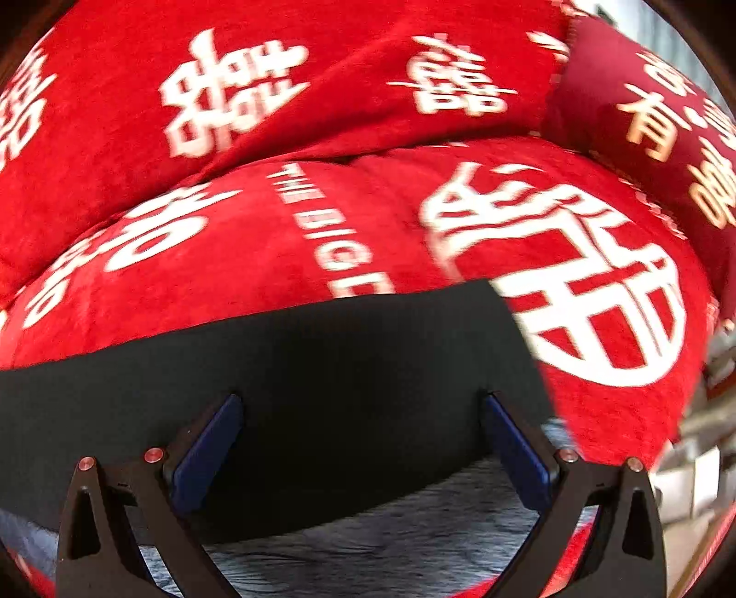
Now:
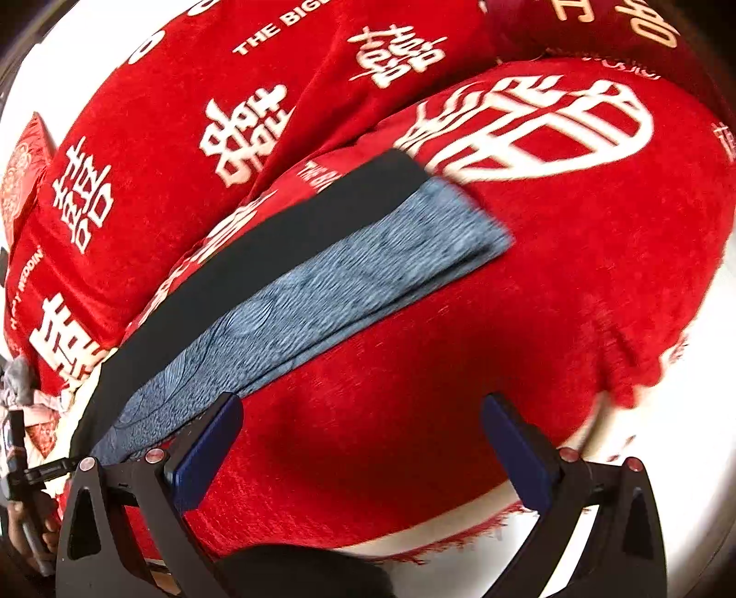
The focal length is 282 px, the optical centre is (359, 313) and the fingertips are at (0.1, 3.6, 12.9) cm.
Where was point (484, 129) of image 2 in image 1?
[557, 270]
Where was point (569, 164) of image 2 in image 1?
[630, 378]
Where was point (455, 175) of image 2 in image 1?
[529, 342]
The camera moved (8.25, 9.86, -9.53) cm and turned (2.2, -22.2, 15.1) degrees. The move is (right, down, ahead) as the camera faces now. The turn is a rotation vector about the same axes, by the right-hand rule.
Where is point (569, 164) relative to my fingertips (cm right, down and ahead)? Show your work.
In image 1: (630, 378)
Lens distortion: too large to triangulate
Depth by eye ≈ 13.8 cm
Right of the camera ≈ 15.0 cm
Down from the camera ≈ -10.6 cm
Offset = (right, down, depth) − fingertips = (15.0, -10.6, 13.8) − (0.1, 3.6, 12.9) = (14.9, -14.2, 0.9) cm
If I closed now, would that point be between the fingertips? no
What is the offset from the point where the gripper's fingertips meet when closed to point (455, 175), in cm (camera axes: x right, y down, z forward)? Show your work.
In image 1: (529, 342)
Lens distortion: large, but it has little effect on this depth
With the camera's turn undone = (529, 342) rotated by (-2.2, 22.2, -15.1) degrees = (741, 284)
Parallax in x = 741 − 455 = 286 px
Pixels from centre = 741 − 359 = 382 px
Depth = (focal length × move right − pixels from centre × move ahead) / parallax = (282 × 8.25 − 382 × (-9.53)) / 286 = (2326.5 − (-3640.46)) / 286 = 5966.96 / 286 = 20.9 cm
Right of the camera ≈ 8.2 cm
Down from the camera ≈ -11.7 cm
Offset = (right, down, depth) − fingertips = (8.2, -11.7, 20.9) − (0.1, 3.6, 12.9) = (8.1, -15.3, 8.0) cm
If I closed now, would that point be between the fingertips? no
